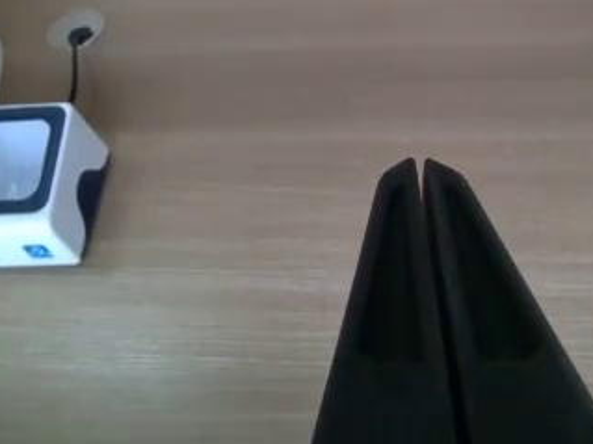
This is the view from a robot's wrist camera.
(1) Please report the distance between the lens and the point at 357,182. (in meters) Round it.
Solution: Roughly 0.48 m.
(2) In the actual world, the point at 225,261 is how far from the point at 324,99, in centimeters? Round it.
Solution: Roughly 17 cm.
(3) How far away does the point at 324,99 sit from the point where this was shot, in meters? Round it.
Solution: Roughly 0.52 m.
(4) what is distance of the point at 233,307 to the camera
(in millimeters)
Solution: Roughly 439 mm.
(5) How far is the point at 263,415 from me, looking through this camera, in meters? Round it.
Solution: Roughly 0.40 m.
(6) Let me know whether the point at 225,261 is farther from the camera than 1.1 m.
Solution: Nope.
